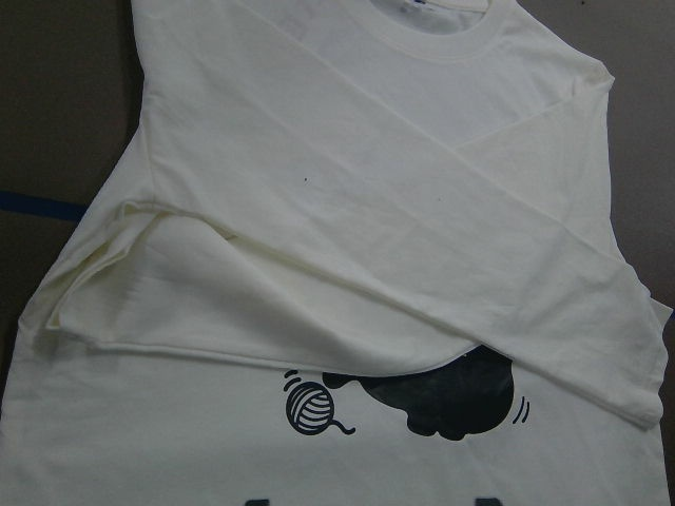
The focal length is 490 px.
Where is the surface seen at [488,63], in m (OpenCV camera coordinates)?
(0.134, -0.171, 0.435)

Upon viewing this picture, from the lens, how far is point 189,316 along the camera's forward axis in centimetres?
28.2

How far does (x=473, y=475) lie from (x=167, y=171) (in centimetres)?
28.4

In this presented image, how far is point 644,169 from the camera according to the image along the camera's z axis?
1.640ft

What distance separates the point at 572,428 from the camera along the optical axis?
383 millimetres

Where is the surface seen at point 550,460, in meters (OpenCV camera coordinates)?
(0.159, 0.154, 0.368)

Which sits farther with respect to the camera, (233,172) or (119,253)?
(233,172)

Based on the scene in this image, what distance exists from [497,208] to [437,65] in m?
0.129

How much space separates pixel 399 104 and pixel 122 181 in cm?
21.2

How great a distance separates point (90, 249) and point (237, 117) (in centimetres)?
12.6

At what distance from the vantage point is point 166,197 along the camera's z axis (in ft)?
0.956

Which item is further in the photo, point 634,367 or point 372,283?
point 634,367

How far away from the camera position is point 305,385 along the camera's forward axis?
11.95 inches

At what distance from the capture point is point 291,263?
0.316m

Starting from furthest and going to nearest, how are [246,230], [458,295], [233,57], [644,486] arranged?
[644,486] > [458,295] > [233,57] > [246,230]

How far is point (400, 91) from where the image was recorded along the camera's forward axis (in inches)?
15.19

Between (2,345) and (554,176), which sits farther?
(554,176)

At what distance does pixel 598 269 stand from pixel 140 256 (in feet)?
1.241

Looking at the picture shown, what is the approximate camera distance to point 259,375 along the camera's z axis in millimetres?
292

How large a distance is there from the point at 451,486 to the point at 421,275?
5.66 inches

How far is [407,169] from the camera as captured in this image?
372mm

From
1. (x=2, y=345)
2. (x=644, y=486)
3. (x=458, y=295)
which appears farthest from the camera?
(x=644, y=486)

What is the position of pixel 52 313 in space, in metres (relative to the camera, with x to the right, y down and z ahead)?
(-0.148, 0.030, 0.253)
